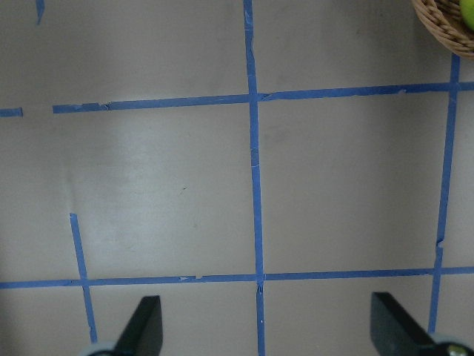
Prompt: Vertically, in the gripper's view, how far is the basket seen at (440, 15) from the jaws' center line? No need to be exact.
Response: 196 mm up

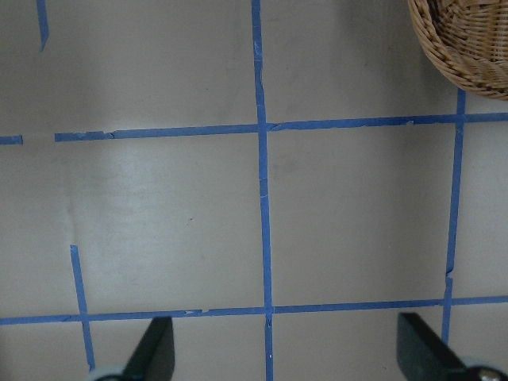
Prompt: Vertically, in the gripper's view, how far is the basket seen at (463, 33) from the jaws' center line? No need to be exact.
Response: 209 mm up

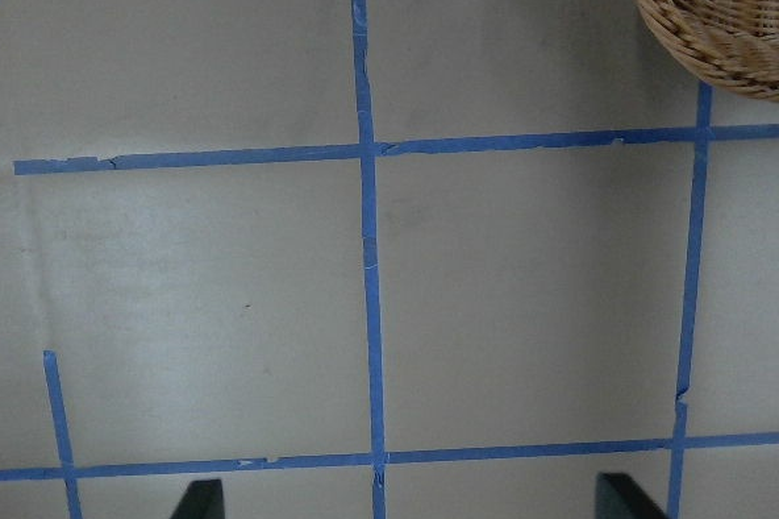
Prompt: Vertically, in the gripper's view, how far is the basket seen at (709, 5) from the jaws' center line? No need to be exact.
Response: 209 mm up

